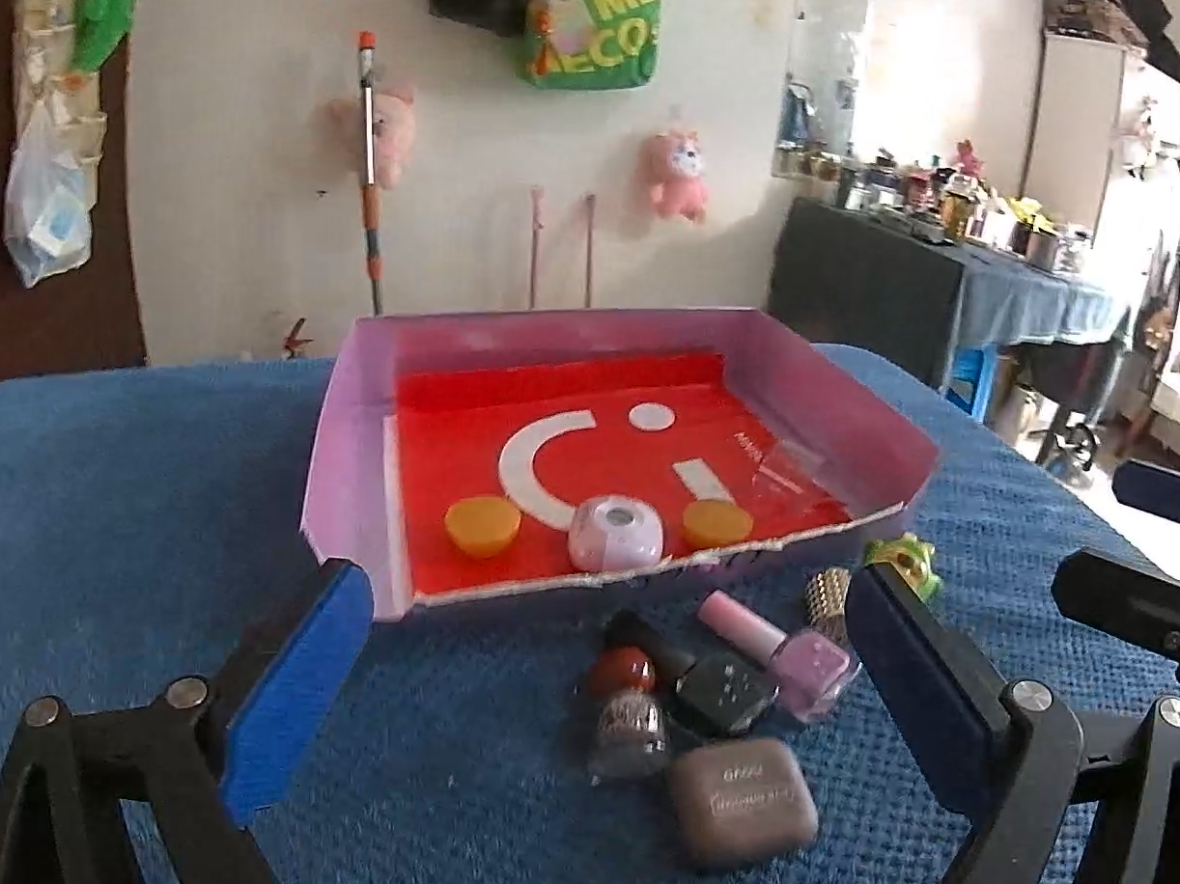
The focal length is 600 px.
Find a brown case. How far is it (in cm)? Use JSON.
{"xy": [744, 803], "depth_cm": 16.5}
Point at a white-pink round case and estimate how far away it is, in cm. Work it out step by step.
Position in the image: (617, 535)
Opposite edges: (568, 534), (663, 534)
Span in pixels = 663 - 568 = 95 px
Real span ≈ 4.6 cm
Distance = focal length · real span / span in pixels = 600 · 4.6 / 95 = 29.1 cm
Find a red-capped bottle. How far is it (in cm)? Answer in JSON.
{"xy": [626, 699], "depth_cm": 20.0}
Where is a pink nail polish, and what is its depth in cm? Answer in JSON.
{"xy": [780, 640], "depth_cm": 23.6}
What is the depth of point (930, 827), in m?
0.162
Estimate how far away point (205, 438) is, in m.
0.343
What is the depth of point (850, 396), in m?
0.371
